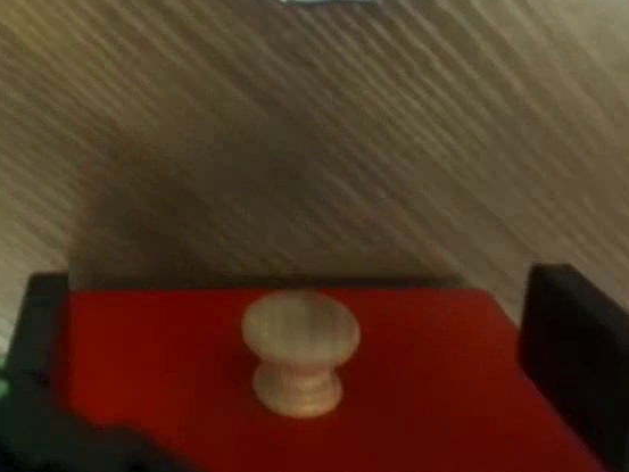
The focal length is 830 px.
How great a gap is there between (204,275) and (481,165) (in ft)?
0.26

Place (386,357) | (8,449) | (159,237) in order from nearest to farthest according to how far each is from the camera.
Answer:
(8,449) < (386,357) < (159,237)

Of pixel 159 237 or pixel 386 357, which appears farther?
pixel 159 237

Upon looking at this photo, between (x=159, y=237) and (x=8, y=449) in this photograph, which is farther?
(x=159, y=237)

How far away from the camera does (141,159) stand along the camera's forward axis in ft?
0.70

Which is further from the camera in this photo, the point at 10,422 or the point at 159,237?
the point at 159,237

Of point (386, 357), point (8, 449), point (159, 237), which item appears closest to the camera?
point (8, 449)

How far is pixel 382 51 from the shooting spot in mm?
207

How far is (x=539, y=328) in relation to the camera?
167 millimetres

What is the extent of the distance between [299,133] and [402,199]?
3.3cm

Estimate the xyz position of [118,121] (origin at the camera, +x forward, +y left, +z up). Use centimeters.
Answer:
(20.7, 5.0, 2.9)

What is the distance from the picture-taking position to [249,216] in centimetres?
22.4

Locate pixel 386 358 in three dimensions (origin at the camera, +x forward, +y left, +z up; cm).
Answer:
(19.5, -1.5, -2.8)

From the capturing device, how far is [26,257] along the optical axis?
0.22m

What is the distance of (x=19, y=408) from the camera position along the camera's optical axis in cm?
10.5

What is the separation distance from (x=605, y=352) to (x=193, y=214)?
4.42 inches

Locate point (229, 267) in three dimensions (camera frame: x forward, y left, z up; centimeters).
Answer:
(23.1, 2.4, -0.9)

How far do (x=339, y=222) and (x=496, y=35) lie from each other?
0.06 meters

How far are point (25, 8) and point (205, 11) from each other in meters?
0.04

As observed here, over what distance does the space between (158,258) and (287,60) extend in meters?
0.07

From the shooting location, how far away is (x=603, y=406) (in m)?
0.14

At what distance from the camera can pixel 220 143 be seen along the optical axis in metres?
0.21

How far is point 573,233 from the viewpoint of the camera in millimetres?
238
